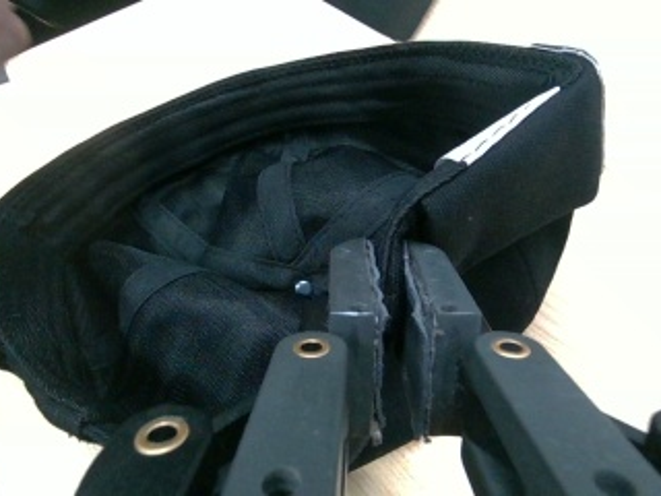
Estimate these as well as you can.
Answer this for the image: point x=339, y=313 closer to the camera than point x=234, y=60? yep
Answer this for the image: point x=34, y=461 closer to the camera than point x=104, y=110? yep
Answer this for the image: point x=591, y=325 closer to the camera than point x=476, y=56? nope
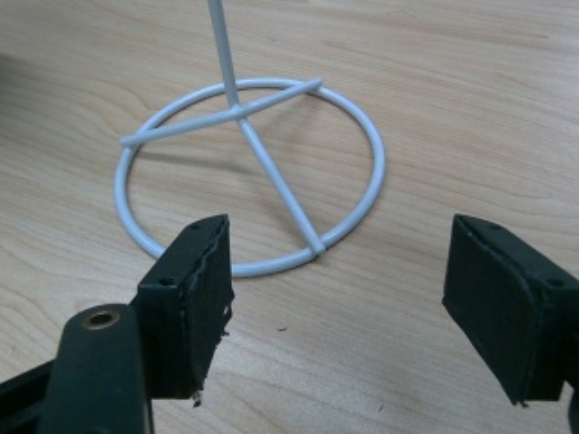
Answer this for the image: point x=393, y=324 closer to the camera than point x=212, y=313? nope
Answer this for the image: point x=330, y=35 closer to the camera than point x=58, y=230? nope
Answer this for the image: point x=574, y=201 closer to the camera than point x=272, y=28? yep
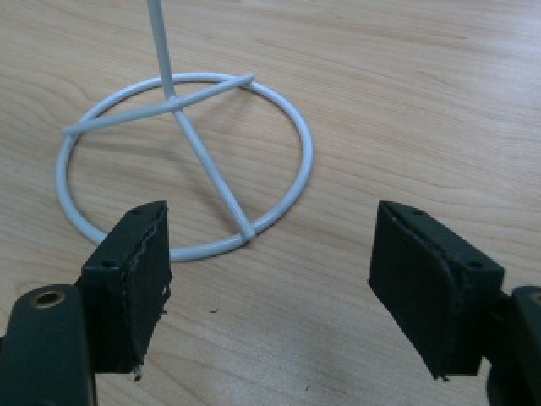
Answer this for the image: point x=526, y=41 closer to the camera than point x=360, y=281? nope
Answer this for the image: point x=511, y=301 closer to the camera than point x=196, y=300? yep
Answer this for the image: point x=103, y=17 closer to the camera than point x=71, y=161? nope
